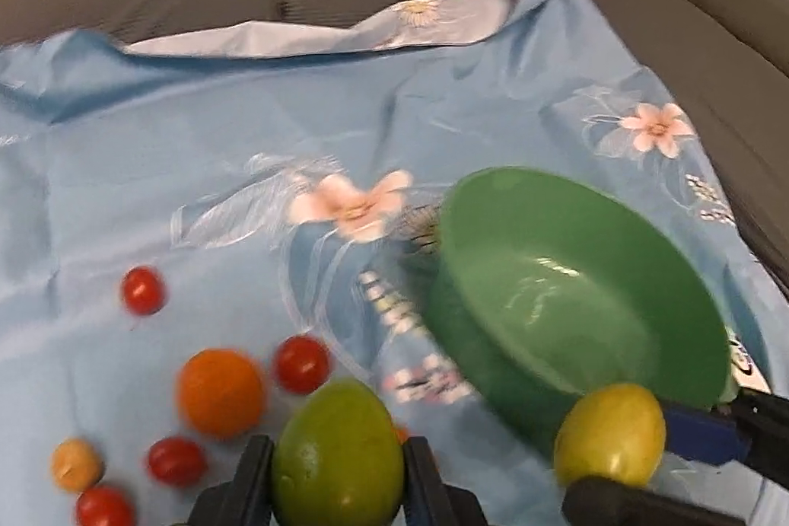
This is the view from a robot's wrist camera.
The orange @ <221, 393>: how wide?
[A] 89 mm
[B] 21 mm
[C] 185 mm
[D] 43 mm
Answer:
[D] 43 mm
